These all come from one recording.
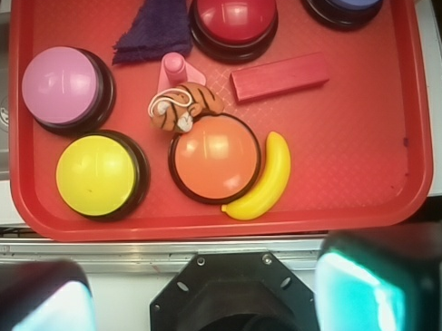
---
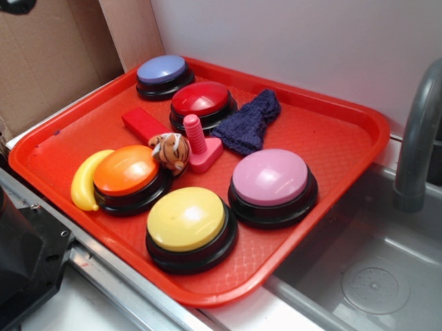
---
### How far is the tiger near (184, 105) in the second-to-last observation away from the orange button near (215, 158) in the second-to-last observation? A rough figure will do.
Roughly 51 millimetres in a straight line.

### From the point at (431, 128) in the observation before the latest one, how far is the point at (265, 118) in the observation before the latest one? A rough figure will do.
It's about 180 millimetres.

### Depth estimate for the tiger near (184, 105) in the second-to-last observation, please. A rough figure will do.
Roughly 237 millimetres from the viewpoint.

